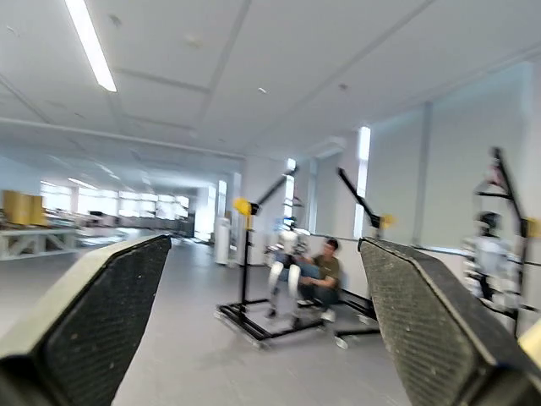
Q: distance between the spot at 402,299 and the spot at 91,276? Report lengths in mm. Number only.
80
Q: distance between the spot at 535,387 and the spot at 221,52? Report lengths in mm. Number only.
2664
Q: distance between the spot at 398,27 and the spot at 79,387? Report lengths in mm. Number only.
2466
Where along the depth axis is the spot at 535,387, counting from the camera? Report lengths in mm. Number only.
36
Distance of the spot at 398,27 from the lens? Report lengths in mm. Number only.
1830
